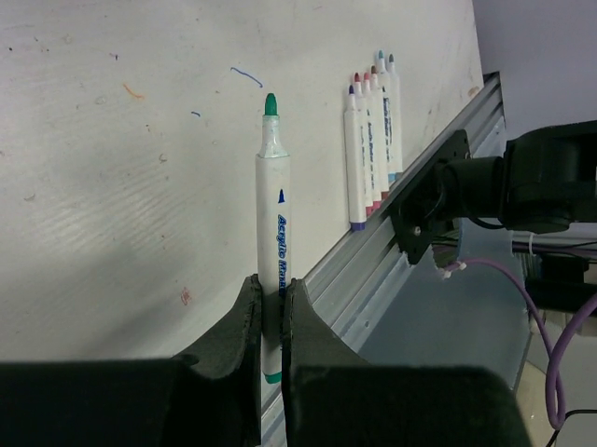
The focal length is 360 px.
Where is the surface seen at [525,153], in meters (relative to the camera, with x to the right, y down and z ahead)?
(0.195, -0.064, 0.317)

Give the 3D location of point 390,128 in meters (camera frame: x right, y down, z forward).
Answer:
(0.075, -0.086, 0.318)

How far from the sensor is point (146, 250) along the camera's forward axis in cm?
17.4

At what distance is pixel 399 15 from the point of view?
34.4cm

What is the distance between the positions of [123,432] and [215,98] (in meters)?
0.194

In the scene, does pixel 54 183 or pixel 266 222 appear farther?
pixel 54 183

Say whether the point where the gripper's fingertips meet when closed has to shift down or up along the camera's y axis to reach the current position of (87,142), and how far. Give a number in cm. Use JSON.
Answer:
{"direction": "up", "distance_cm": 6.0}

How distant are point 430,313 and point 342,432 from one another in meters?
0.410

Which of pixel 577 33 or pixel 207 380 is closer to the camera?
pixel 207 380

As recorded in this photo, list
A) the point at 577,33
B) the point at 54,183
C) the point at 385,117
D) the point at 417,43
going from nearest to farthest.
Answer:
1. the point at 54,183
2. the point at 385,117
3. the point at 417,43
4. the point at 577,33

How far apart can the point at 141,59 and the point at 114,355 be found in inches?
5.41

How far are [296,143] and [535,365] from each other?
143.5 cm

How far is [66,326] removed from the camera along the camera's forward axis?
150mm

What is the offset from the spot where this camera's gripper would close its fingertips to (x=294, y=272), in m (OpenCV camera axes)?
(0.001, 0.007, 0.101)

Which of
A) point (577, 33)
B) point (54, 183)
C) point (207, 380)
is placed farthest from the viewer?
point (577, 33)

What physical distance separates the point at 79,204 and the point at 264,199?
0.284 feet

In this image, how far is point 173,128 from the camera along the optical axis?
0.181 metres

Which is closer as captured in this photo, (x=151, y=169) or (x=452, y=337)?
(x=151, y=169)

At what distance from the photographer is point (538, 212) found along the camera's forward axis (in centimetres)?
30.3

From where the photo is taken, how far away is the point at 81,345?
0.154m

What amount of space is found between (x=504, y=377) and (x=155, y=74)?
738 millimetres

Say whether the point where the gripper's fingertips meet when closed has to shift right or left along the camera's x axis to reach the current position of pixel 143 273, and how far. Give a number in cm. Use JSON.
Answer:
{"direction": "left", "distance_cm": 6.9}

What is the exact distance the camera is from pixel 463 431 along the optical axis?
30mm

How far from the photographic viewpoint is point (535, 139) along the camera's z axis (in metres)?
0.314

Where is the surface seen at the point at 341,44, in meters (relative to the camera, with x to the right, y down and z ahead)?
(0.029, -0.141, 0.279)

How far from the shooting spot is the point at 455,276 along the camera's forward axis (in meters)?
0.460

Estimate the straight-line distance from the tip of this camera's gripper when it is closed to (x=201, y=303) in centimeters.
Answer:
7.0
